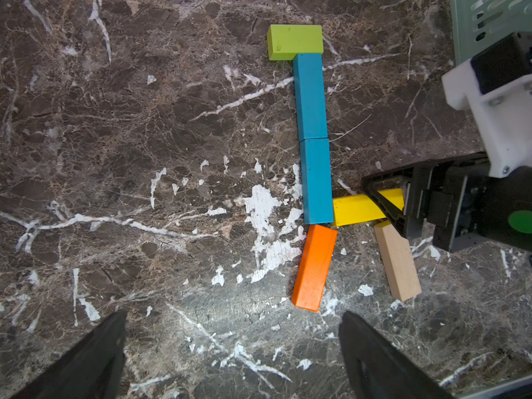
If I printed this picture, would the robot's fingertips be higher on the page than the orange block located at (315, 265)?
No.
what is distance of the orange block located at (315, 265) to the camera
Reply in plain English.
I'd estimate 0.25 m.
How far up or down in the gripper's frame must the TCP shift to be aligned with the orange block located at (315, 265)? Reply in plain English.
You'd move 0.09 m down.
